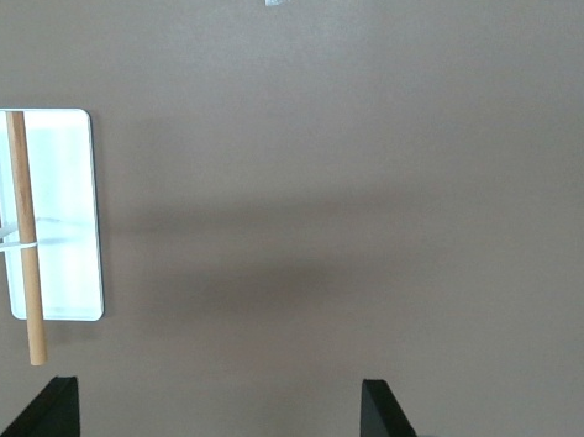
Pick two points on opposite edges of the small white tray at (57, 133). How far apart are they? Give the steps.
Real size ≈ 23.7 cm
Edges: (39, 111), (54, 319)
Size in the image = √((54 - 39)² + (319 - 111)²) = 209 px
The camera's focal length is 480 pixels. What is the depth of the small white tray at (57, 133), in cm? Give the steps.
Distance = focal length × real size / size in the image = 480 × 23.7 / 209 = 54.4 cm
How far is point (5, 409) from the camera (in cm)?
58.7
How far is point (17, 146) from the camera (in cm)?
41.2
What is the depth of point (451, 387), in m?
0.561
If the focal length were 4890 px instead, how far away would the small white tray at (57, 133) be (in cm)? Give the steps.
Distance = focal length × real size / size in the image = 4890 × 23.7 / 209 = 554.5 cm
